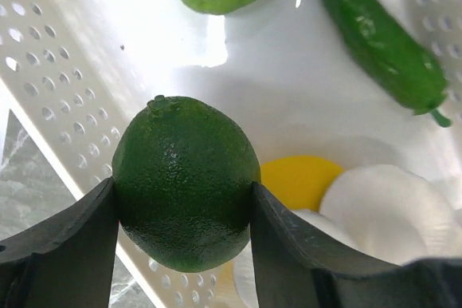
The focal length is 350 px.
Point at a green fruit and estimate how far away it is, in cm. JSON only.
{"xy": [185, 167], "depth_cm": 12.1}
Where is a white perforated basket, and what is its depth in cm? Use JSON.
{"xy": [73, 25], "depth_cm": 22.9}
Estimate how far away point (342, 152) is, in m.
0.235
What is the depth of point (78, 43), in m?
0.231
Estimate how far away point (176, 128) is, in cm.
12.5
